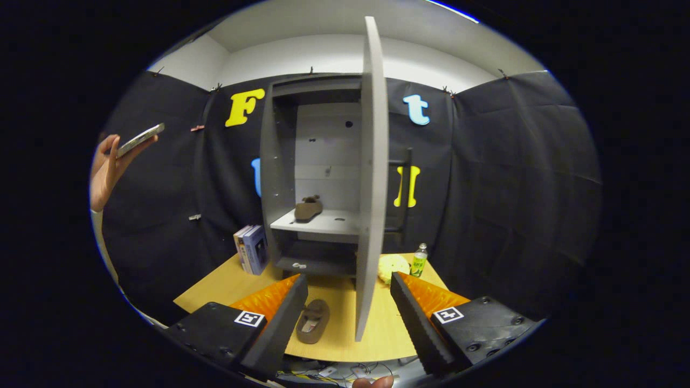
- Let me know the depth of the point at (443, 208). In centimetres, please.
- Around 114.0 cm.
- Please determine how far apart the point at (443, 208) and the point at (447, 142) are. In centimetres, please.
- Approximately 55.7 cm.
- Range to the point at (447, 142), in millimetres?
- Approximately 1067 mm.
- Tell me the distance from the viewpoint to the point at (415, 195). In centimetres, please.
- 112.7 cm from the camera.
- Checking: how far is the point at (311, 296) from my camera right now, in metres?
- It's roughly 0.554 m from the lens.
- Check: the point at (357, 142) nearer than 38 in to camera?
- yes
